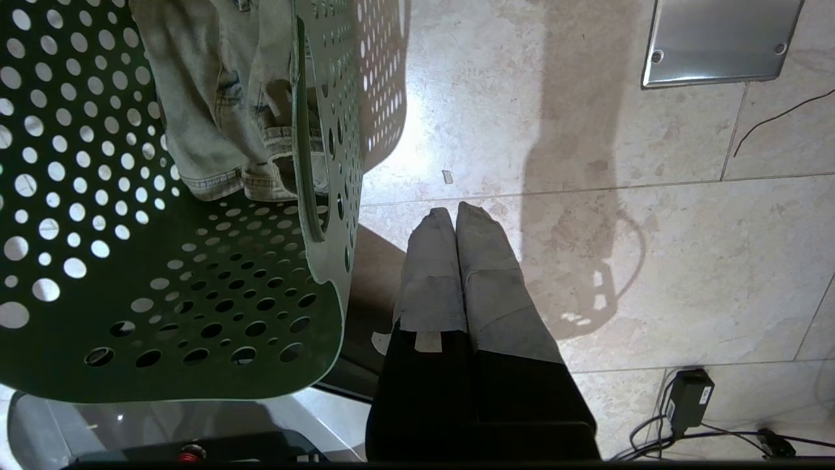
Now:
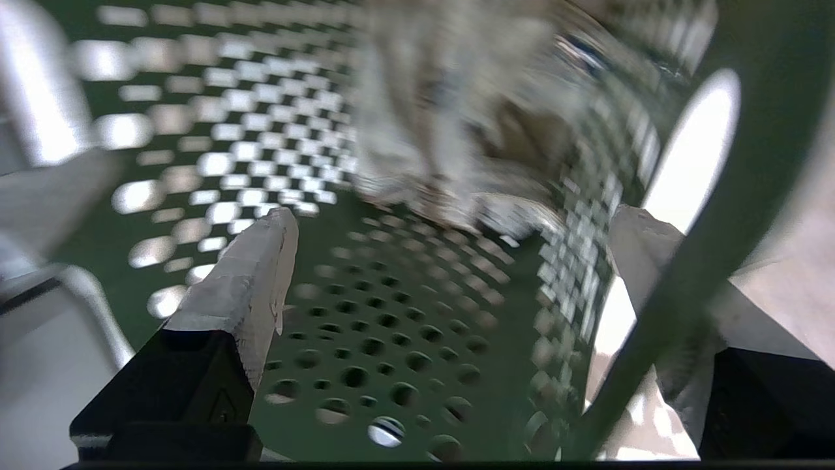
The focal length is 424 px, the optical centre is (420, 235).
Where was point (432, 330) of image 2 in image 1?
[279, 280]
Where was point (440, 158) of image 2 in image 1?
[251, 145]
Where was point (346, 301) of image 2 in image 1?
[200, 281]
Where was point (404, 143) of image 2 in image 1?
[218, 140]
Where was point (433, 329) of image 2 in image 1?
[280, 279]
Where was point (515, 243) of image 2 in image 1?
[342, 199]
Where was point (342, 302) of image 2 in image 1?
[196, 283]
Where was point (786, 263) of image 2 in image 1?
[537, 156]
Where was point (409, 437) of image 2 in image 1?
[265, 353]
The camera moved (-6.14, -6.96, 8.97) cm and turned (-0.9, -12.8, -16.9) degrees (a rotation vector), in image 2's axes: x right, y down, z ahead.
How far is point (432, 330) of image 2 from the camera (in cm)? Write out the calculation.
Same point in image 1: (279, 280)
Lens distortion: small
Corrected for the turn = (279, 280) rotated by (0.9, 12.8, 16.9) degrees = (372, 244)
Shift in y = 244 − 330 = -86 px
Pixels from centre = 244 − 235 = 9 px
Depth = (focal length × move down − pixels from centre × move ahead) / shift = (424 × (-6.96) − 9 × 8.97) / (-86) = (-2951.04 − 80.73) / (-86) = -3031.77 / (-86) = 35.3 cm
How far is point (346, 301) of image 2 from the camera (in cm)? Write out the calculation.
Same point in image 1: (200, 281)
Lens distortion: small
Corrected for the turn = (200, 281) rotated by (0.9, 12.8, 16.9) degrees = (306, 224)
Shift in y = 224 − 301 = -77 px
Pixels from centre = 224 − 235 = -11 px
Depth = (focal length × move down − pixels from centre × move ahead) / shift = (424 × (-6.96) − (-11) × 8.97) / (-77) = (-2951.04 − (-98.67)) / (-77) = -2852.37 / (-77) = 37.0 cm
